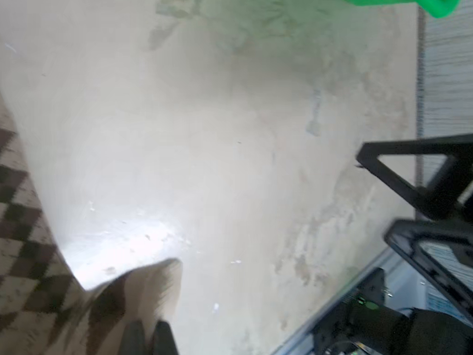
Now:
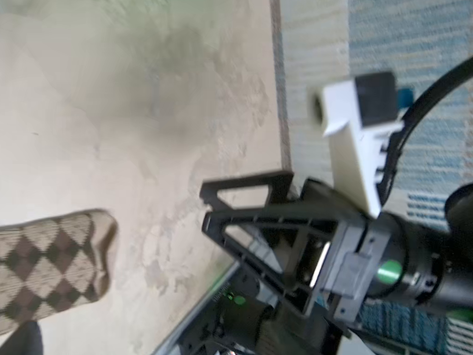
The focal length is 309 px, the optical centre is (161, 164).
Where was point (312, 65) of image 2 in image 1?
[460, 83]
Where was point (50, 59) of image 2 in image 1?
[253, 86]
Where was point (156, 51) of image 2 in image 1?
[320, 75]
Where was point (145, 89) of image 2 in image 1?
[309, 108]
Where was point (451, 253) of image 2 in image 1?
moved
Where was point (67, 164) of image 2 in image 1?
[255, 166]
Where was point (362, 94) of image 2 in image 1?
moved
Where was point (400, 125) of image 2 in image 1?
moved
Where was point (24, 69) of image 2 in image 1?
[238, 94]
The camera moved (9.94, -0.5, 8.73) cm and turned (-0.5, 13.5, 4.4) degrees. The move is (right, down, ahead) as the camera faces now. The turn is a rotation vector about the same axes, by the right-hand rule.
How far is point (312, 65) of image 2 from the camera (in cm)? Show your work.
Same point in image 1: (460, 83)
Lens distortion: small, but non-square pixels can throw off triangulation
Depth: about 55.2 cm
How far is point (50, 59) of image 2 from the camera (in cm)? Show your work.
Same point in image 1: (253, 86)
Lens distortion: small, but non-square pixels can throw off triangulation
Depth: about 24.3 cm
